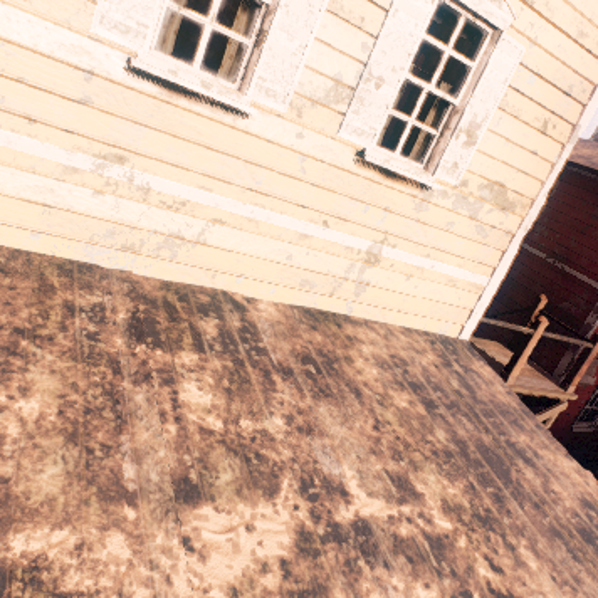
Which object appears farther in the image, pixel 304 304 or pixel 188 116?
pixel 304 304

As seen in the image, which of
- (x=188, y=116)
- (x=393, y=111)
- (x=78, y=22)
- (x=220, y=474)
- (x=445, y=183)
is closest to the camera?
(x=220, y=474)

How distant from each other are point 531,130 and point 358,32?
2.26 m

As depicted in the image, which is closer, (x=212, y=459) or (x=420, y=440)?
(x=212, y=459)

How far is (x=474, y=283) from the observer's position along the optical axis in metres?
6.12

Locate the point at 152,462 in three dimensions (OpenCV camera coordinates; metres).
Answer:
(-0.79, 0.88, 2.94)

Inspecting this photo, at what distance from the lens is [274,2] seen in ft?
12.8

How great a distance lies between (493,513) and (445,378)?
1680mm

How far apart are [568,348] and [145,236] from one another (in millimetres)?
9927

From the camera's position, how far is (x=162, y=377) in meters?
3.58

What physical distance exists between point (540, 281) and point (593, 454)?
16.3 feet

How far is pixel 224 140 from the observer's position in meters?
4.25

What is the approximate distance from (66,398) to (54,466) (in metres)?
0.47

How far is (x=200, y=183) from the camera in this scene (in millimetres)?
4354

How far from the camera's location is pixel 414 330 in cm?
604

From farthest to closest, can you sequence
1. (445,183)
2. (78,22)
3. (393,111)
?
(445,183), (393,111), (78,22)

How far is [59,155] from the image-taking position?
3.86m

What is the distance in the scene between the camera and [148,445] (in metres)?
3.03

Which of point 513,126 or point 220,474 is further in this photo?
point 513,126

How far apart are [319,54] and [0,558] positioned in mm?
3833

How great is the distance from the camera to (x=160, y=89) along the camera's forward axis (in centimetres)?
391

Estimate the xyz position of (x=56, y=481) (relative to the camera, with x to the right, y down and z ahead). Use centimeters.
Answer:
(-115, 86, 261)

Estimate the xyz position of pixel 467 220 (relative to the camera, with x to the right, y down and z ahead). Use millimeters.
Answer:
(1803, -833, 5639)
